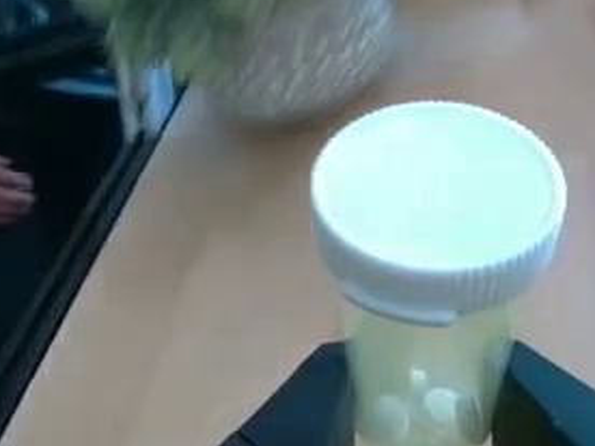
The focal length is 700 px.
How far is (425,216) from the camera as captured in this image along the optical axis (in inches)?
2.89

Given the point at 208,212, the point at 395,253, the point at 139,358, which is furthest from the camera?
the point at 208,212

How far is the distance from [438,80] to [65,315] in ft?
0.59

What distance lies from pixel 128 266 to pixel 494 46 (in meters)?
0.18

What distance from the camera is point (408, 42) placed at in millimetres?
341

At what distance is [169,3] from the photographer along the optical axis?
0.25 m

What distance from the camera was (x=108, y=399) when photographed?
22.8 cm

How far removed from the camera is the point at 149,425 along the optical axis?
0.693 ft

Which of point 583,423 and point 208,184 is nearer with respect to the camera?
point 583,423

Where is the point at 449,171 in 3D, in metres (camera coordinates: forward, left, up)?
(0.077, -0.017, 0.006)

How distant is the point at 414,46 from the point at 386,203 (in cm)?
27.5

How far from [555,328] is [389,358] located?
0.11 metres

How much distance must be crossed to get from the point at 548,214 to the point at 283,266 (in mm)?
177

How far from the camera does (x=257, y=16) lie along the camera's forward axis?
25.1cm

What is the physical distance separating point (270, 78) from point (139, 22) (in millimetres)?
55

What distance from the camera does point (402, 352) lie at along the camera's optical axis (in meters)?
0.08

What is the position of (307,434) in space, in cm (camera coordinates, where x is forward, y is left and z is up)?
(7.3, -0.1, -2.2)

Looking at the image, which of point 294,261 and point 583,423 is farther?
point 294,261

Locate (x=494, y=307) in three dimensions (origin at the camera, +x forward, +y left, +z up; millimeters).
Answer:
(74, -22, -9)

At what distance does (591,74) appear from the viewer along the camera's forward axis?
0.864ft

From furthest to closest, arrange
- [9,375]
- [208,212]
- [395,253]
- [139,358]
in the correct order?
[208,212] > [9,375] > [139,358] > [395,253]

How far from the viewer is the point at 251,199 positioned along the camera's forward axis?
0.933 feet

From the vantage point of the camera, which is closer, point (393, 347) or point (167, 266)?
point (393, 347)
